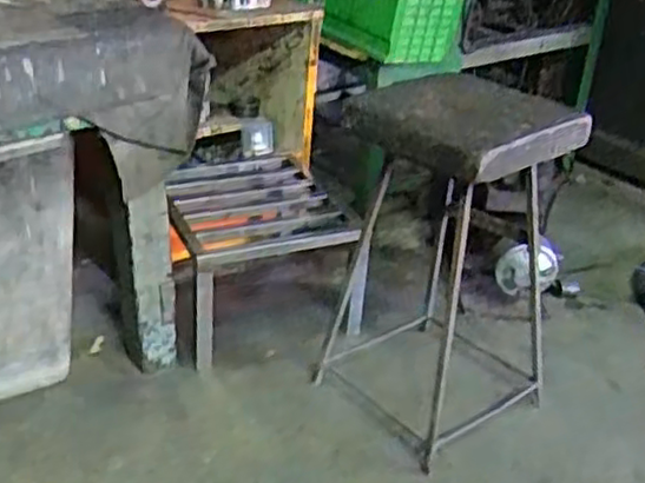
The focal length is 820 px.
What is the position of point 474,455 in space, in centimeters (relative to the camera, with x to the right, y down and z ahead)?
(21.9, 30.8, 118.0)

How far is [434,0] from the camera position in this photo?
5.011ft

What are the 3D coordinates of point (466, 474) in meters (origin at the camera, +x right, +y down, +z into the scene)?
(0.201, 0.326, 1.147)

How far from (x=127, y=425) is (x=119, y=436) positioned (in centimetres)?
2.1

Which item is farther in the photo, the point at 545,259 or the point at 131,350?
the point at 545,259

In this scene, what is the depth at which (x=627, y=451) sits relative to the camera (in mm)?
1216

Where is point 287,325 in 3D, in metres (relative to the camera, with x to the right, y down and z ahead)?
(-0.064, 0.153, 1.475)

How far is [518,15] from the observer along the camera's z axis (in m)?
1.984

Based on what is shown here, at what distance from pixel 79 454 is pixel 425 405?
0.511 m

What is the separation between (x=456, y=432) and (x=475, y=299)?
1.395 ft

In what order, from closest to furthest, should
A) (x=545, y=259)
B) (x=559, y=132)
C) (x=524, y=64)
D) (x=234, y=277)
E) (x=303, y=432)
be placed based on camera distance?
1. (x=559, y=132)
2. (x=303, y=432)
3. (x=545, y=259)
4. (x=234, y=277)
5. (x=524, y=64)

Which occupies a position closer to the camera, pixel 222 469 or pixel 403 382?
pixel 222 469

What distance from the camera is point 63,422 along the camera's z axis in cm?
118.0

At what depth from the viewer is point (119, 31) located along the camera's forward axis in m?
1.052

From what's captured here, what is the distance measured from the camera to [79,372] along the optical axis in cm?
132.3

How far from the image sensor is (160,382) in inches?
49.91

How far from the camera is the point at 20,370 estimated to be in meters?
1.206

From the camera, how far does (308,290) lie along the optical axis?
5.303 ft

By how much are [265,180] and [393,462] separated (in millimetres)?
586

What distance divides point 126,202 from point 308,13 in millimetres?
628

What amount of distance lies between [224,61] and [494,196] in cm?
68.0

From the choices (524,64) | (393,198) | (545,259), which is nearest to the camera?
(545,259)
